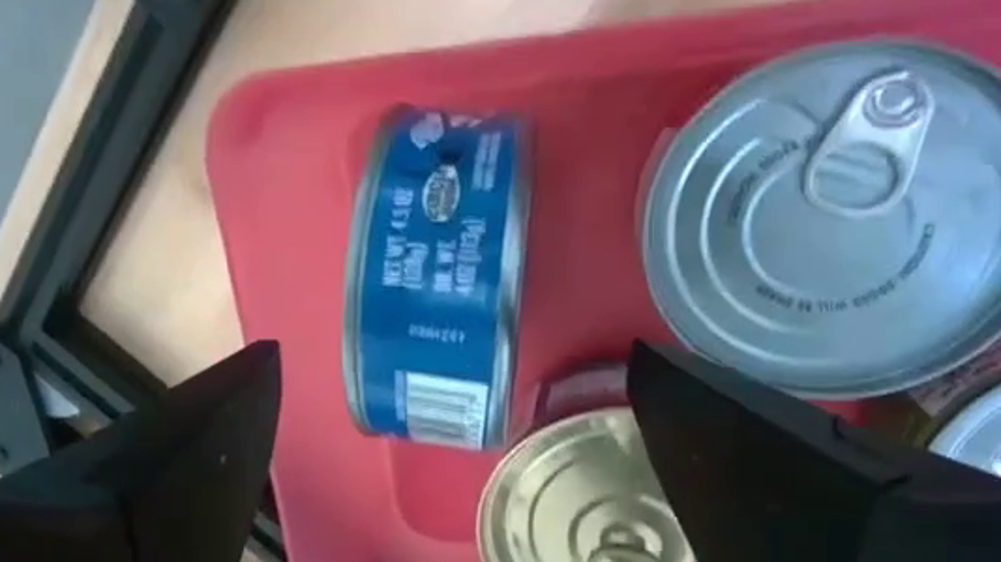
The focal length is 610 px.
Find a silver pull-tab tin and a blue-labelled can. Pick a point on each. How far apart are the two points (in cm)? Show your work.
Silver pull-tab tin: pixel (821, 216), depth ~ 14.8 cm
Blue-labelled can: pixel (435, 274), depth ~ 12.6 cm
Offset across the image ~ 9.7 cm
Depth offset = 14.8 - 12.6 = 2.2 cm
Distance = sqrt(offset across the image**2 + depth offset**2) = sqrt(9.7**2 + 2.2**2) = 9.9 cm
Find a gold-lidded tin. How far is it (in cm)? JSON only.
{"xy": [604, 499], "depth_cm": 17.0}
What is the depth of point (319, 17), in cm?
19.9
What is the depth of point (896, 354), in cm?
15.2
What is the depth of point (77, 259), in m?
0.239
